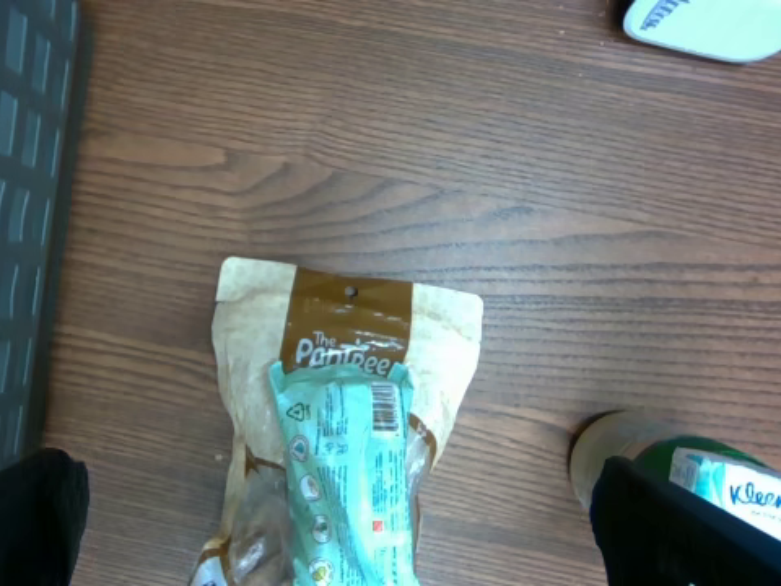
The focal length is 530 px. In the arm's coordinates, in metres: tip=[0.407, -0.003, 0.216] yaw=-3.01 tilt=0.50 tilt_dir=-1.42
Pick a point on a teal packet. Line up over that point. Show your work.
Teal packet: pixel (344, 407)
Going straight down, the gripper lands at: (334, 372)
Offset right in the image ≈ 0.005 m
Offset up in the image ≈ -0.017 m
Image right, in the arm's axes = (cos(yaw), sin(yaw)) = (cos(-3.01), sin(-3.01)) = (-0.991, -0.131)
Image up, in the arm's axes = (-sin(yaw), cos(yaw)) = (0.131, -0.991)
Move = offset right × image right + offset up × image up = 0.005 × (-0.991, -0.131) + (-0.017) × (0.131, -0.991) = (-0.007, 0.016) m
New position = tip + move = (0.407, -0.003) + (-0.007, 0.016) = (0.400, 0.013) m
Length of the move = √((-0.007)² + 0.016²) = 0.017 m
Lined up already (within 0.02 m)? 0.017 < 0.02, so yes
